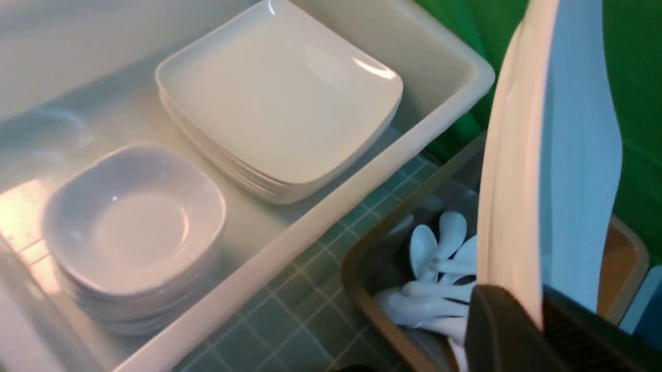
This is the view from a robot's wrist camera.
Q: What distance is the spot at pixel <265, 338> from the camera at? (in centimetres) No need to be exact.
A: 47cm
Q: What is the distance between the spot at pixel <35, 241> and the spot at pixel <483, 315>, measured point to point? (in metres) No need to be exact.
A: 0.50m
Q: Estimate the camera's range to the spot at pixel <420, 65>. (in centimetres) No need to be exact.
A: 57cm
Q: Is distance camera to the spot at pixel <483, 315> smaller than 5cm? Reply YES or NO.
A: NO
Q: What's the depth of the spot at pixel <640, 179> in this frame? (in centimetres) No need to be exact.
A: 49cm
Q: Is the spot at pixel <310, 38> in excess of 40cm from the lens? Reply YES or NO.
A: YES
